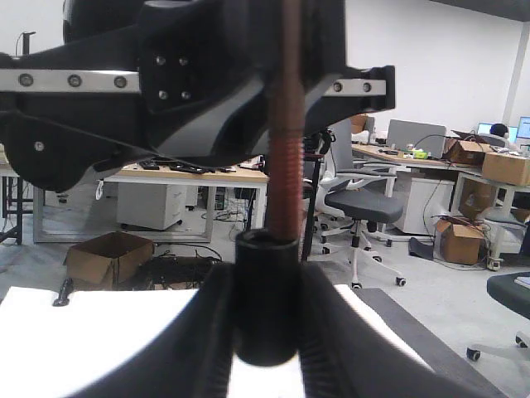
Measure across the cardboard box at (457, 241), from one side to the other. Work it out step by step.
Real size ≈ 30.7 cm
Edge pixels: (453, 262), (462, 224)
Apparent size = √((462 - 453)² + (262 - 224)²) = 39 px
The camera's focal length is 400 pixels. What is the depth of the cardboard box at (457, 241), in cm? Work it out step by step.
Depth = focal length × real size / apparent size = 400 × 30.7 / 39 = 314.9 cm
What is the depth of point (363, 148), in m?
4.07
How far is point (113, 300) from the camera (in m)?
0.67
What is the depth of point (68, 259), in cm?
205.5
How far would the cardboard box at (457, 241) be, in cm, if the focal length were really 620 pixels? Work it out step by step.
Depth = focal length × real size / apparent size = 620 × 30.7 / 39 = 488.1 cm
